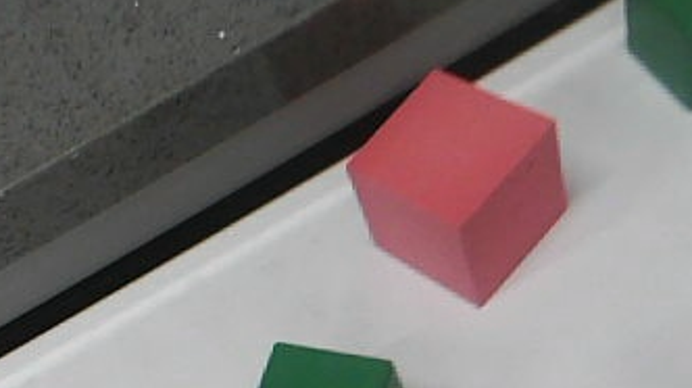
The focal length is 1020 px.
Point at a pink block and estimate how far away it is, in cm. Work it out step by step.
Location: (459, 180)
Endpoints: (389, 117), (537, 243)
Size in the image = sqrt((537 - 389)**2 + (243 - 117)**2) = 194 px
Real size ~ 8.2 cm
Depth = focal length * real size / size in the image = 1020 * 8.2 / 194 = 43.1 cm
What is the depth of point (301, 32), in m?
0.428
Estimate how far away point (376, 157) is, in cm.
41.7
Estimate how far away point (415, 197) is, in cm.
39.9
